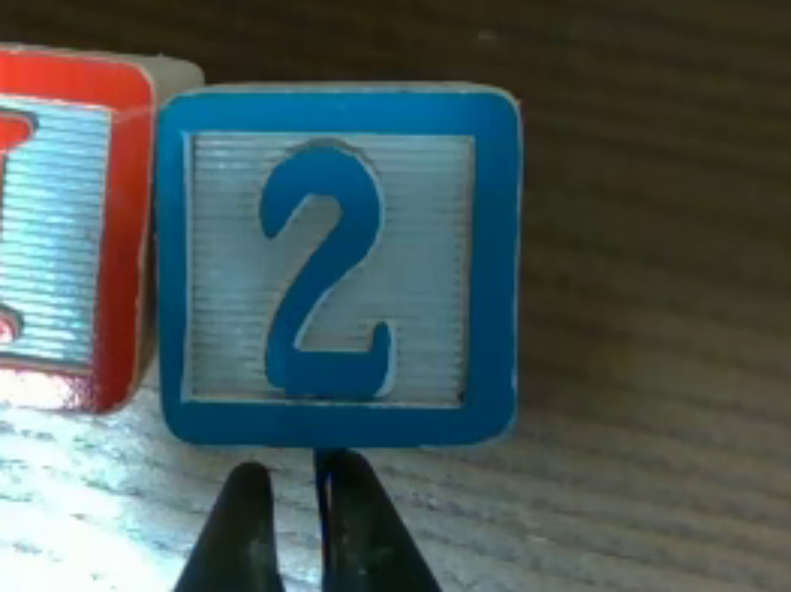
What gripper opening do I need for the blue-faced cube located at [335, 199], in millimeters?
Around 29 mm, I'd say.
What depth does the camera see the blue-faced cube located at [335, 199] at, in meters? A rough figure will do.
Its depth is about 0.08 m.
